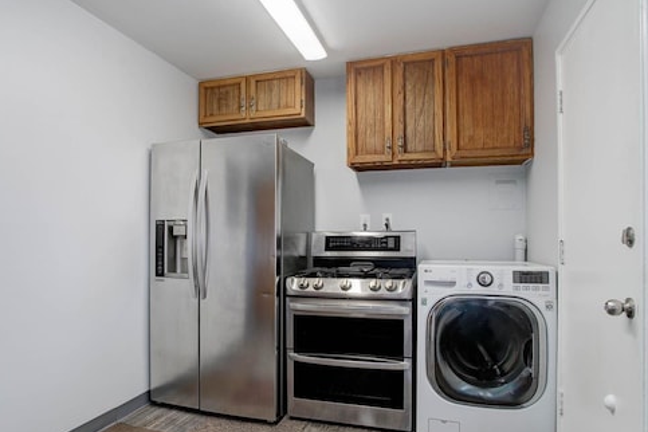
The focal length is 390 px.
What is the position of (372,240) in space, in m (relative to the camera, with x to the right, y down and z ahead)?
(0.37, 0.20, 3.10)

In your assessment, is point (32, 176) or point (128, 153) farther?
point (128, 153)

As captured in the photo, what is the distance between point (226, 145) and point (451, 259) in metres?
1.97

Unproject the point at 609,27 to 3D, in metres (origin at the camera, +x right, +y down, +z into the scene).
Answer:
(1.04, -0.68, 1.56)

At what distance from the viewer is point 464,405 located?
2289 millimetres

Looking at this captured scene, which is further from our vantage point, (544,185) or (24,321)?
(544,185)

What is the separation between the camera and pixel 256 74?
3.38m

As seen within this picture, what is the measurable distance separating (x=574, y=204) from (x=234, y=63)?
8.46ft

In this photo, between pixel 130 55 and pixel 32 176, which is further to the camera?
pixel 130 55

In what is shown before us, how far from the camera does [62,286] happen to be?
2.11 m

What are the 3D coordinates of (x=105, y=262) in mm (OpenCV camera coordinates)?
(-1424, 303, 2427)

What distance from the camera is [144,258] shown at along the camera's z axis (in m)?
2.79

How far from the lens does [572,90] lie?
2.01 meters

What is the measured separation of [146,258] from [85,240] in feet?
1.87

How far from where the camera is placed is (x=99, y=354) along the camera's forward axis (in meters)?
2.33

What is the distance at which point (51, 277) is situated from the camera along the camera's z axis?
2049 millimetres

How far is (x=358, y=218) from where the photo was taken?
3.43 meters

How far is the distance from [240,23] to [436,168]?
72.2 inches

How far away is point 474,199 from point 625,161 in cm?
184

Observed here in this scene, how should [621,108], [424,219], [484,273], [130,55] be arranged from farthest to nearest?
[424,219]
[130,55]
[484,273]
[621,108]

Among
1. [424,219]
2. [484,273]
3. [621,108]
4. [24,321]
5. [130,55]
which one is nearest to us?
[621,108]

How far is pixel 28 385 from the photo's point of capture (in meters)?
1.87

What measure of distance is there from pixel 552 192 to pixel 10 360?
120 inches
